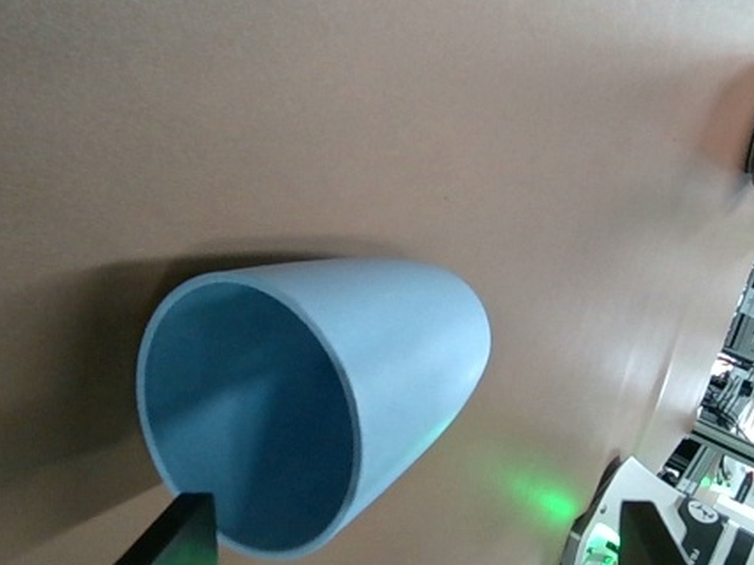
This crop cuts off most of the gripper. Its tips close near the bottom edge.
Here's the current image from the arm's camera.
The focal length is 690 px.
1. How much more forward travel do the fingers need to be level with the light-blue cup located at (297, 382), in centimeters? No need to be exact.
Roughly 8 cm.
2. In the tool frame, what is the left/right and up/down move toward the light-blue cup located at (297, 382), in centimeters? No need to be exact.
Go 5 cm to the left and 2 cm up.
